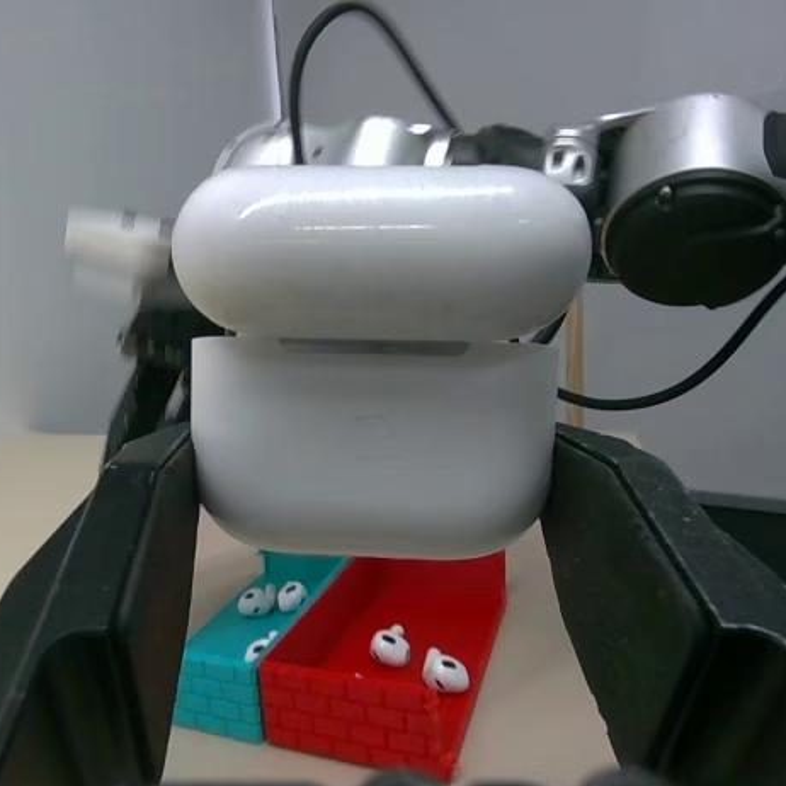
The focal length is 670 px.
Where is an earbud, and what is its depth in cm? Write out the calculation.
Location: (443, 672)
Edges: (424, 664), (468, 682)
Apparent size = √((468 − 424)² + (682 − 664)²) = 48 px
Actual size ≈ 1.8 cm
Depth = focal length × actual size / apparent size = 670 × 1.8 / 48 = 25.1 cm
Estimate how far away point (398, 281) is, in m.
0.077
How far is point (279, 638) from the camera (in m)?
0.274
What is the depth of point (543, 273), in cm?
7.5
